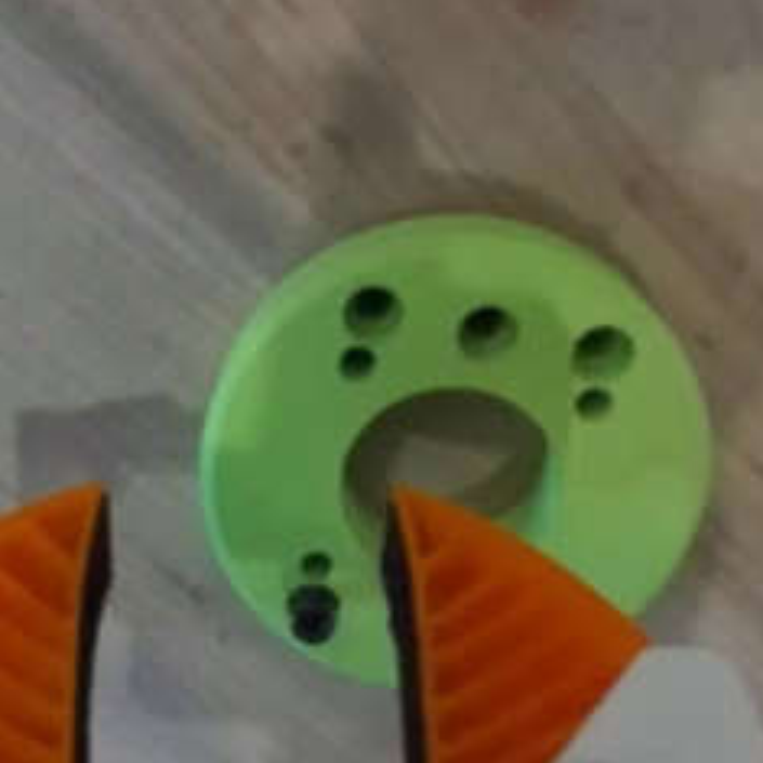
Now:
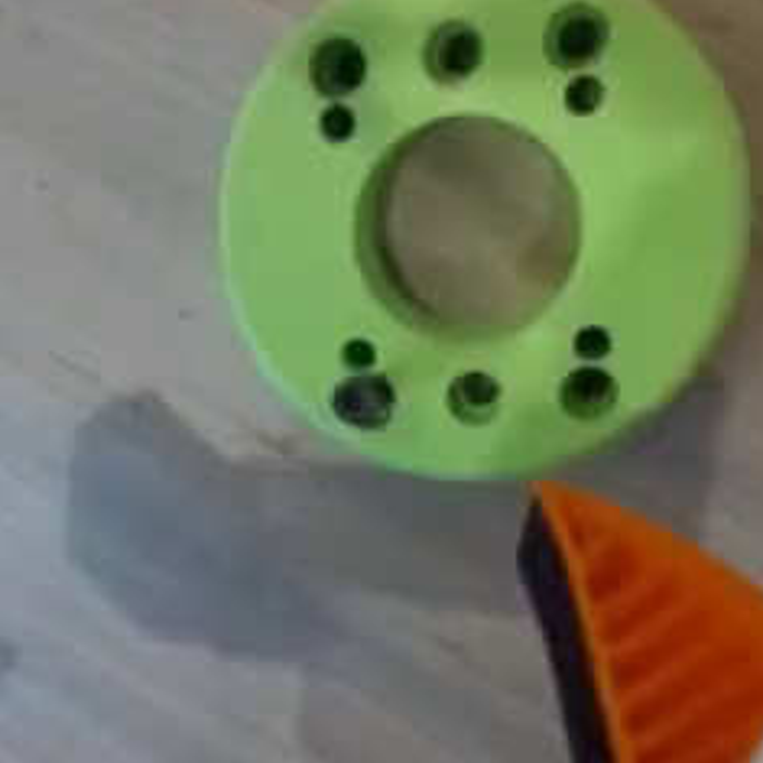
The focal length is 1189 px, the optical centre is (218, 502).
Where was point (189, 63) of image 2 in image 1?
[195, 223]
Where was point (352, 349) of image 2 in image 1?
[310, 560]
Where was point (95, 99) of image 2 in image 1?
[82, 227]
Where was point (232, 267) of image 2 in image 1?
[214, 465]
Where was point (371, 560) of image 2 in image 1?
[258, 708]
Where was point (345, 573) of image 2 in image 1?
[230, 714]
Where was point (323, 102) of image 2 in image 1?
[349, 340]
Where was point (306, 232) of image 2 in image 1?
[298, 452]
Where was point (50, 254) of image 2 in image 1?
out of view
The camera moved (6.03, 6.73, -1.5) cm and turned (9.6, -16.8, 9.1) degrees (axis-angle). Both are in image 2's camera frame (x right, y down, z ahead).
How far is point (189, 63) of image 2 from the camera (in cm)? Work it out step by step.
In image 1: (195, 223)
Lens distortion: small
Without the rotation = (195, 223) rotated by (-9.6, 16.8, -9.1) degrees = (518, 401)
Shift in y = 401 - 63 = 338 px
Pixels from centre = 401 - 502 = -101 px
Depth = (focal length * move down - pixels from centre * move ahead) / shift = (1189 * 6.73 - (-101) * (-1.5)) / 338 = (8001.97 - 151.5) / 338 = 7850.47 / 338 = 23.2 cm
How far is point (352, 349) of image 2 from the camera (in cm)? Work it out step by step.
In image 1: (310, 560)
Lens distortion: small
Without the rotation = (310, 560) rotated by (-9.6, 16.8, -9.1) degrees = (712, 729)
Shift in y = 729 - 349 = 380 px
Pixels from centre = 729 - 502 = 227 px
Depth = (focal length * move down - pixels from centre * move ahead) / shift = (1189 * 6.73 - 227 * (-1.5)) / 380 = (8001.97 - (-340.5)) / 380 = 8342.47 / 380 = 22.0 cm
